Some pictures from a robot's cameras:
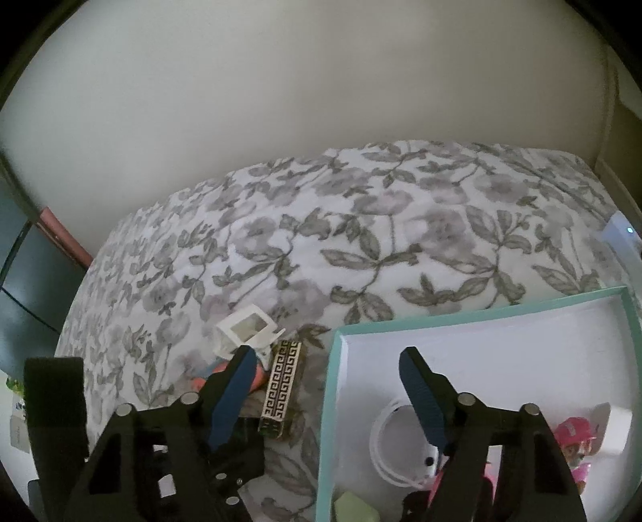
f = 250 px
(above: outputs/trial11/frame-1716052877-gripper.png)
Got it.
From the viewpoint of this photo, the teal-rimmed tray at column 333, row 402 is 15 centimetres away.
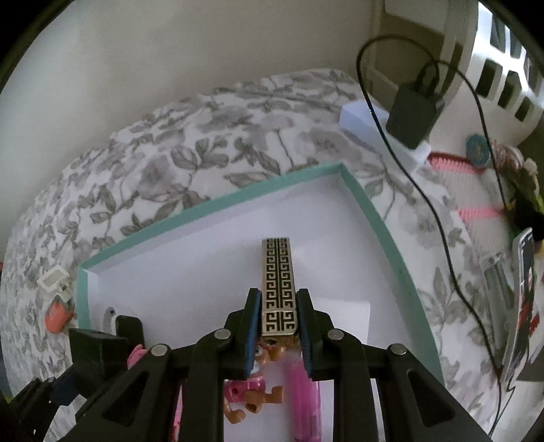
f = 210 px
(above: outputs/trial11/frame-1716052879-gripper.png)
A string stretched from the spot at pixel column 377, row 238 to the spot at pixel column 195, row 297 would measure 15 centimetres.
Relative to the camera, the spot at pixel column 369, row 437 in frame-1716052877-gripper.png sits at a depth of 15 centimetres.
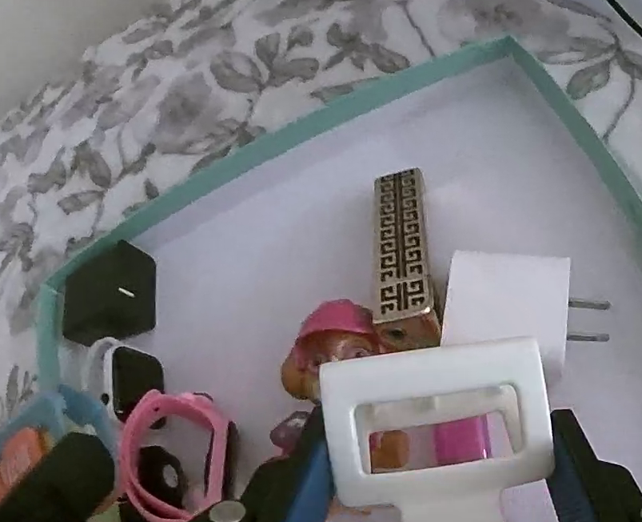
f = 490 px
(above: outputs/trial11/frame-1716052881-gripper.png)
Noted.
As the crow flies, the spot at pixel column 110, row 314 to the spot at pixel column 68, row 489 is 14 centimetres.
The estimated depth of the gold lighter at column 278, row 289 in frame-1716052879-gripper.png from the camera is 12 centimetres.
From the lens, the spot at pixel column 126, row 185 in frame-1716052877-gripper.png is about 52 centimetres away.
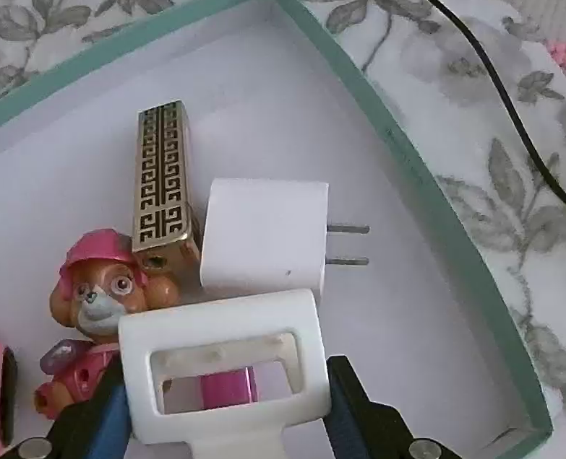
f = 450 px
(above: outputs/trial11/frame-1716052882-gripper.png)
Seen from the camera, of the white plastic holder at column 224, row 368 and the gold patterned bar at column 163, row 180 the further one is the gold patterned bar.
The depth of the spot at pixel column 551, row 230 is 17 centimetres.
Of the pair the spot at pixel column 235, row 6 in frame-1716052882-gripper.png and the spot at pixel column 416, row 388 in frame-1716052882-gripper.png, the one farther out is the spot at pixel column 235, row 6 in frame-1716052882-gripper.png.
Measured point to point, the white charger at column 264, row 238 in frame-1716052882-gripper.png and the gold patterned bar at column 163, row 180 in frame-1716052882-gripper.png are 4 centimetres apart.
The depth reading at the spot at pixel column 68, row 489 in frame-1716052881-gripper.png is 10 centimetres.
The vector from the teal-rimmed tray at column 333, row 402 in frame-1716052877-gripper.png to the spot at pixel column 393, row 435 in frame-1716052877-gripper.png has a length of 5 centimetres.
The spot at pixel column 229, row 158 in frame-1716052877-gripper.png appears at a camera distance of 44 centimetres.
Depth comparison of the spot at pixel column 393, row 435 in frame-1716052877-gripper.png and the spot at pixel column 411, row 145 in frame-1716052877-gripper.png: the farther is the spot at pixel column 411, row 145 in frame-1716052877-gripper.png.
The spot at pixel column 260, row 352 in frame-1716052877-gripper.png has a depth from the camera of 18 centimetres.
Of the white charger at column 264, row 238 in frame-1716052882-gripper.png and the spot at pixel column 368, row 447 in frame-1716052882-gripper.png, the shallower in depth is the spot at pixel column 368, row 447 in frame-1716052882-gripper.png.
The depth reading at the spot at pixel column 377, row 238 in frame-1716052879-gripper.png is 15 centimetres.
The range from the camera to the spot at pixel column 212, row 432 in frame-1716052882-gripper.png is 10 centimetres.
